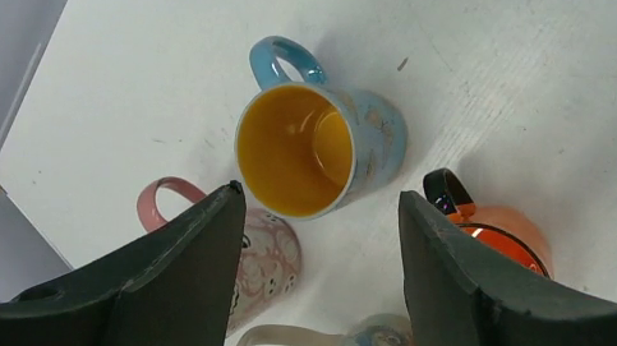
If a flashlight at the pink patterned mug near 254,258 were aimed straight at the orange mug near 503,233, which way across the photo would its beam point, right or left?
Right
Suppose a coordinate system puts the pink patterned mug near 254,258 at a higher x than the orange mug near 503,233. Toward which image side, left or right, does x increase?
Left
